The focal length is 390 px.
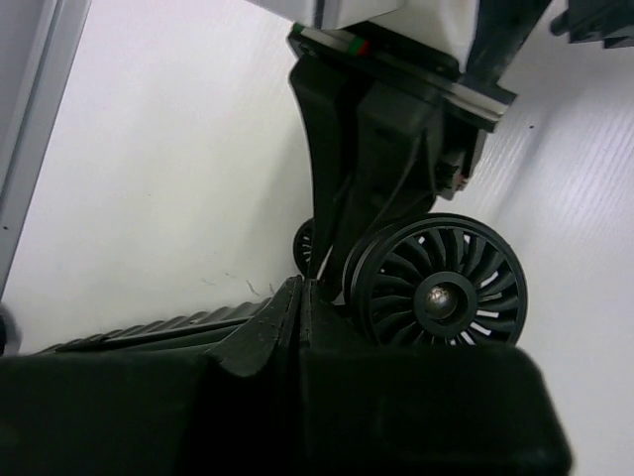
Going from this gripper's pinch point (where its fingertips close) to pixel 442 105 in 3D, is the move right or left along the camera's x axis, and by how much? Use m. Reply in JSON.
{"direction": "right", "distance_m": 0.044}

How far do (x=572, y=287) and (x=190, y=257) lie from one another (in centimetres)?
30.2

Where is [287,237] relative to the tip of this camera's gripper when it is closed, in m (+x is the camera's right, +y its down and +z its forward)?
(-0.020, -0.019, 0.162)

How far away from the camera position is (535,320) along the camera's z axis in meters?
0.299

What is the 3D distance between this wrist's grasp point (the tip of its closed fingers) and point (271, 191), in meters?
0.170

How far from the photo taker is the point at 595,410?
11.96 inches

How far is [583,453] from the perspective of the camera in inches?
12.20

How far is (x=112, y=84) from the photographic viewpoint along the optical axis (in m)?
0.310

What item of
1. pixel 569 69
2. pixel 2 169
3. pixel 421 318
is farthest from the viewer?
pixel 2 169

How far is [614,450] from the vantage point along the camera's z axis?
1.007 feet

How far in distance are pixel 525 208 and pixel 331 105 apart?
0.221 metres

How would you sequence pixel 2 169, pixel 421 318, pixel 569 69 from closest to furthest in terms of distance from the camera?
1. pixel 421 318
2. pixel 569 69
3. pixel 2 169

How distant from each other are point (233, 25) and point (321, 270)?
210mm

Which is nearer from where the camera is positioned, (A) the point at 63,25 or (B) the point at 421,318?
(B) the point at 421,318

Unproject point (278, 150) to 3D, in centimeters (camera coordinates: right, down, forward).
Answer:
(-3.3, -6.8, 30.2)

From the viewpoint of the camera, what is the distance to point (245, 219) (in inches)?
12.33

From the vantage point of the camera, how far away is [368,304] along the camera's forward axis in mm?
150

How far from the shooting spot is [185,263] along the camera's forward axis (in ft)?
1.067

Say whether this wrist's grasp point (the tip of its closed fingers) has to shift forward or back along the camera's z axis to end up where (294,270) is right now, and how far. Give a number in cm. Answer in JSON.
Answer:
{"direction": "forward", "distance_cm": 16.6}

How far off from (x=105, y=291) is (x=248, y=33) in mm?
246

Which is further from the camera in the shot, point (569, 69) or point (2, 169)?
point (2, 169)

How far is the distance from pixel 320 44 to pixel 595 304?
290 millimetres

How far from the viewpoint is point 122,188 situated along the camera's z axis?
1.057 feet

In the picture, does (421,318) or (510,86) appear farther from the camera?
(510,86)

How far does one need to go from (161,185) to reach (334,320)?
26.4cm

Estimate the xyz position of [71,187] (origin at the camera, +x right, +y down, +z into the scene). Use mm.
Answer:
(-212, -43, 328)

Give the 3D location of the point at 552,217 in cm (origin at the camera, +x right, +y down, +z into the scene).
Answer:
(17.2, -1.5, 28.6)
